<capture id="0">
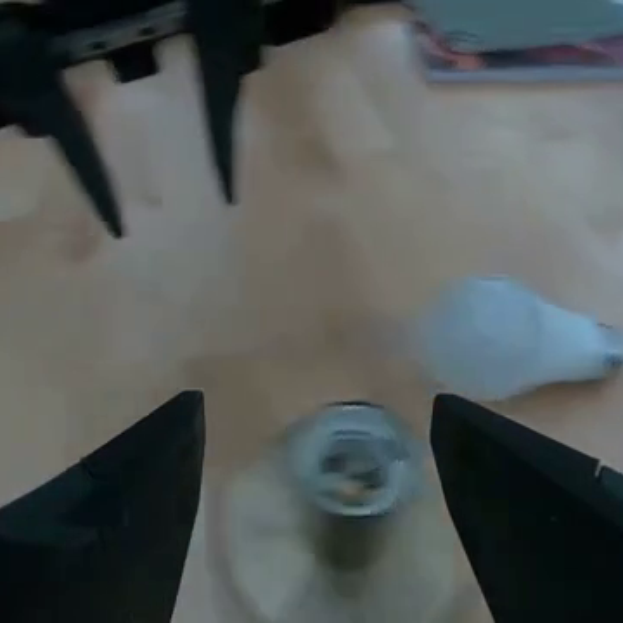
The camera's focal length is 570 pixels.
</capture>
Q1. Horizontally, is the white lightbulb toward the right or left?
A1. Right.

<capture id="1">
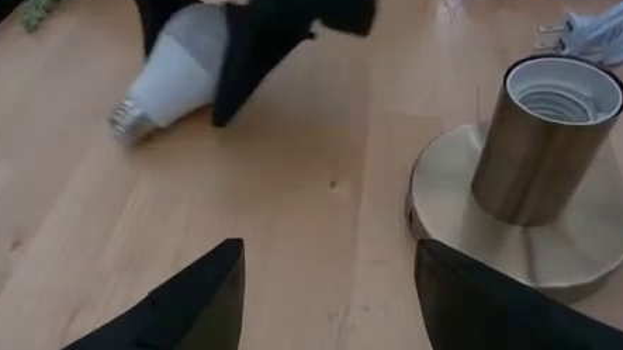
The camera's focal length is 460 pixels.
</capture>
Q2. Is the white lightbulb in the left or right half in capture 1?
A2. Left.

